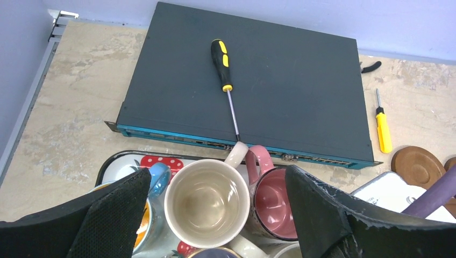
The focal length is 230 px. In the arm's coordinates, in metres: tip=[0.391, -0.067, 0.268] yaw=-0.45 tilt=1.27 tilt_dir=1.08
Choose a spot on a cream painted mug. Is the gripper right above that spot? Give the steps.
Cream painted mug: at (206, 195)
Spot straight below the gripper: (206, 211)
Error right in the picture ~ 0.000 m
Error up in the picture ~ 0.023 m
Picture right, in the arm's axes = (cos(yaw), sin(yaw)) = (cos(-0.45), sin(-0.45)) = (0.900, -0.435)
Picture up, in the arm's axes = (-sin(yaw), cos(yaw)) = (0.435, 0.900)
Move = error right * picture right + error up * picture up = 0.000 * (0.900, -0.435) + 0.023 * (0.435, 0.900) = (0.010, 0.021) m
Goal = tip + move = (0.391, -0.067) + (0.010, 0.021) = (0.401, -0.046) m
Distance to move = sqrt(0.010**2 + 0.021**2) = 0.023 m
Lined up (within 0.02 m)? 0.023 >= 0.02, so no
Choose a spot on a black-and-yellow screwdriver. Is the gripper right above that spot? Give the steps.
Black-and-yellow screwdriver: at (219, 53)
Spot straight below the gripper: (206, 211)
Error right in the picture ~ 0.008 m
Error up in the picture ~ 0.262 m
Picture right, in the arm's axes = (cos(yaw), sin(yaw)) = (cos(-0.45), sin(-0.45)) = (0.900, -0.435)
Picture up, in the arm's axes = (-sin(yaw), cos(yaw)) = (0.435, 0.900)
Move = error right * picture right + error up * picture up = 0.008 * (0.900, -0.435) + 0.262 * (0.435, 0.900) = (0.121, 0.232) m
Goal = tip + move = (0.391, -0.067) + (0.121, 0.232) = (0.512, 0.165) m
Distance to move = sqrt(0.121**2 + 0.232**2) = 0.262 m
Lined up (within 0.02 m)? 0.262 >= 0.02, so no
